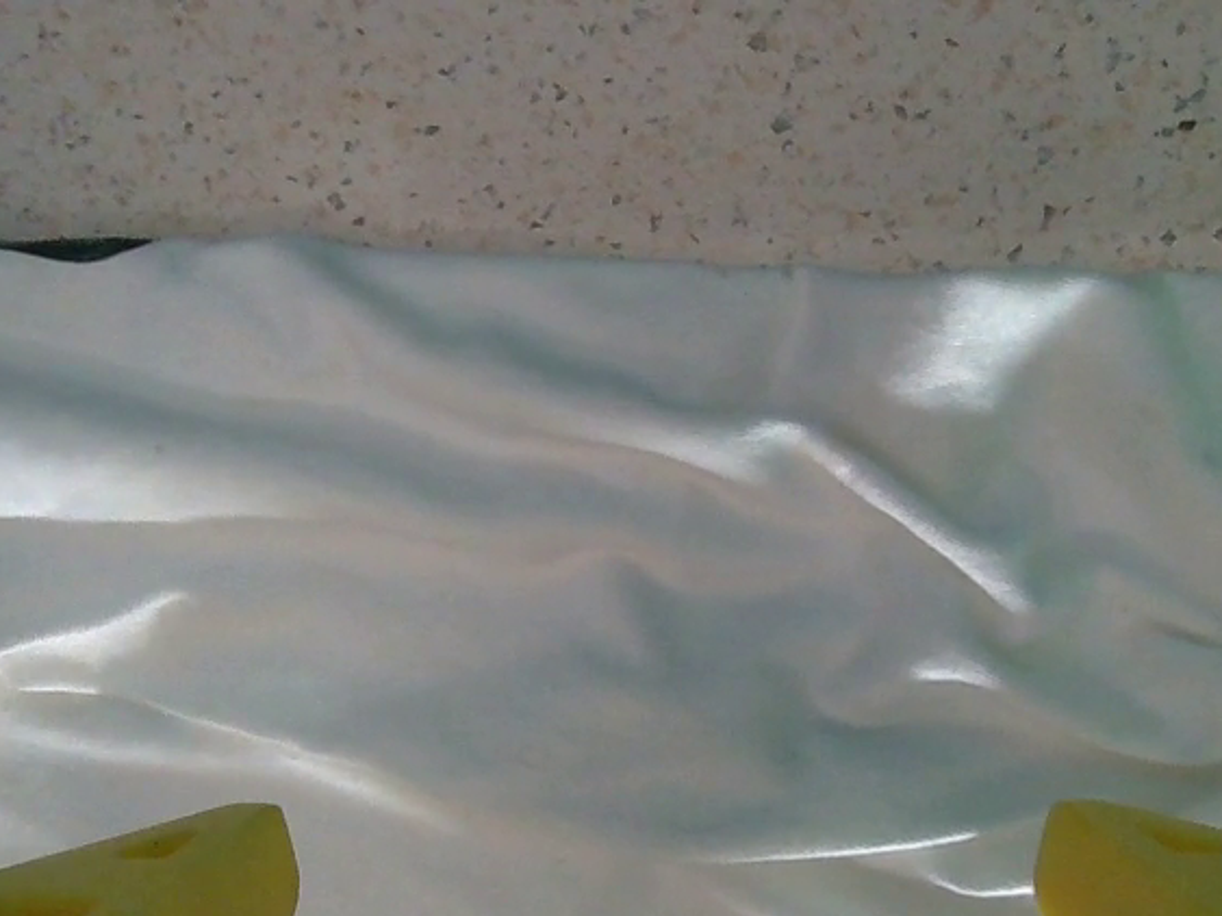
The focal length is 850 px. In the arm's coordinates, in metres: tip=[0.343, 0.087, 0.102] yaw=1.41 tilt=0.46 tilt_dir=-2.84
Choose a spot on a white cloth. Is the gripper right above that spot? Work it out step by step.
White cloth: at (650, 630)
Going straight down, the gripper lands at: (753, 669)
Offset right in the picture: about -0.022 m
Offset up in the picture: about 0.007 m
Picture right, in the arm's axes = (cos(yaw), sin(yaw)) = (cos(1.41), sin(1.41)) = (0.160, 0.987)
Picture up, in the arm's axes = (-sin(yaw), cos(yaw)) = (-0.987, 0.160)
Move = offset right * picture right + offset up * picture up = -0.022 * (0.160, 0.987) + 0.007 * (-0.987, 0.160) = (-0.010, -0.021) m
New position = tip + move = (0.343, 0.087) + (-0.010, -0.021) = (0.333, 0.066) m
Distance to move = sqrt((-0.010)^2 + (-0.021)^2) = 0.023 m
Lined up (within 0.02 m)? 0.023 >= 0.02, so no
